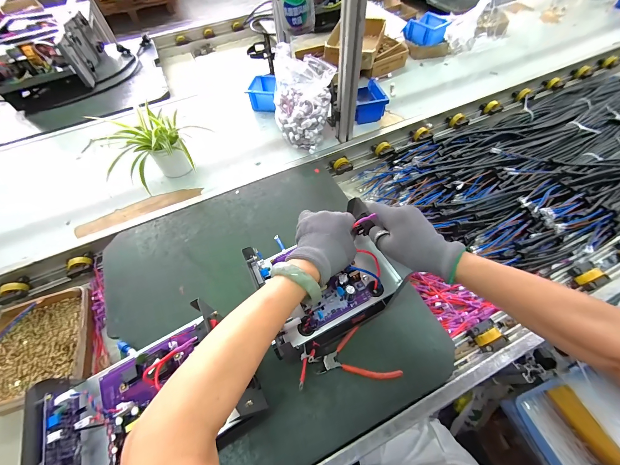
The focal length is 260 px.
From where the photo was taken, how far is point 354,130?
2.682ft

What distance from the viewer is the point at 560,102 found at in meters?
0.94

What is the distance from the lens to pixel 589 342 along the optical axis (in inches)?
10.57

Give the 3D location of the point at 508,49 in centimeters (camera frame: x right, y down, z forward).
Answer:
(81.4, -75.1, 106.8)

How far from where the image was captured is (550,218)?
0.64 metres

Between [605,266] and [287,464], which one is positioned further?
[605,266]

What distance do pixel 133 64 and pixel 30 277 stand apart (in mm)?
942

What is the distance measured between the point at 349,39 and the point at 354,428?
747mm

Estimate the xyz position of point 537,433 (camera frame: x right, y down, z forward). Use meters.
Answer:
(0.381, 0.337, 0.437)

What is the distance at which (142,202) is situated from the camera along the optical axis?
70.6cm

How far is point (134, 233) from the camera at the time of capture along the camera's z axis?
644 millimetres

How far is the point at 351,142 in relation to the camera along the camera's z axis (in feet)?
2.58

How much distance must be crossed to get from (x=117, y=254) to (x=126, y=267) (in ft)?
0.14

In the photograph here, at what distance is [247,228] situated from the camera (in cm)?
63.0

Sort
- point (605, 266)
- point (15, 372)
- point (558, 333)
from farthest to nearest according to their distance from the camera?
point (605, 266) → point (15, 372) → point (558, 333)

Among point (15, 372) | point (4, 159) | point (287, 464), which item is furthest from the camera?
point (4, 159)

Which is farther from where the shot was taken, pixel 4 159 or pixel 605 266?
pixel 4 159

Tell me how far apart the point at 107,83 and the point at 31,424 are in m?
1.17

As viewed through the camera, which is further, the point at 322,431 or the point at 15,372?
the point at 15,372

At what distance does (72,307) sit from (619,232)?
1.33 m

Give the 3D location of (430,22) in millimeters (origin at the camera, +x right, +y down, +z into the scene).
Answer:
(478, -830, 1032)

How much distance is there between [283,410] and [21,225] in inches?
31.73

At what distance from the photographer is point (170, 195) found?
0.71 meters
